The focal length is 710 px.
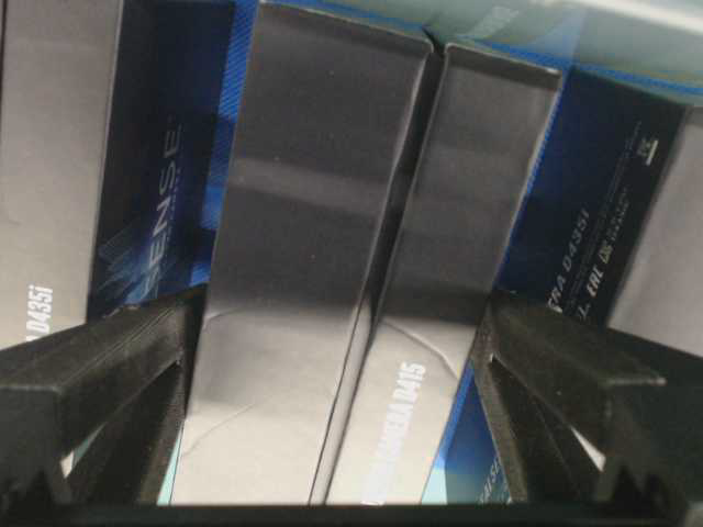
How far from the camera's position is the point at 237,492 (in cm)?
15.8

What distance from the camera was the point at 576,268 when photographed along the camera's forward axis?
15.8 centimetres

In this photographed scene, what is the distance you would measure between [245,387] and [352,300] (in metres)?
0.030

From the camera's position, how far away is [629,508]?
3.35 inches

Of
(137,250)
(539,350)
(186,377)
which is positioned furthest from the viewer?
(137,250)

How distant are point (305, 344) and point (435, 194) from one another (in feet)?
0.131

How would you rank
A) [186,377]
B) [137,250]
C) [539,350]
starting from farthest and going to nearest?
1. [137,250]
2. [186,377]
3. [539,350]

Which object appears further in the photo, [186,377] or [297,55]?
[186,377]

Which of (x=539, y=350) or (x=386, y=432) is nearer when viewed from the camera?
(x=539, y=350)

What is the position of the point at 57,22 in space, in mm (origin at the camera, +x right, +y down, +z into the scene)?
(-52, -45, 127)

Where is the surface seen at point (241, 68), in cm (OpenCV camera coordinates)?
(-3.2, -6.1, 21.5)

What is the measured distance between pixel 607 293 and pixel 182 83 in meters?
0.111

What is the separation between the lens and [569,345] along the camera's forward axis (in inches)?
4.22

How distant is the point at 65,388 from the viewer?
94 mm

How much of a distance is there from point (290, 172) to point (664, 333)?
0.077 meters

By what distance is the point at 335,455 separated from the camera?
0.153 meters

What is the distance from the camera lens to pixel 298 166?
130mm

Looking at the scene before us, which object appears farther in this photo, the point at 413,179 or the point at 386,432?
the point at 386,432

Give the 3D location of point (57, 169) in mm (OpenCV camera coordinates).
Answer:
(-55, -20, 136)

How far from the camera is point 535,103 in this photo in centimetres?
12.2

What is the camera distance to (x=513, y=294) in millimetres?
138

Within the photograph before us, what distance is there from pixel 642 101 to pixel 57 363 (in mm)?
117

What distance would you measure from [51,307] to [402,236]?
0.242 ft
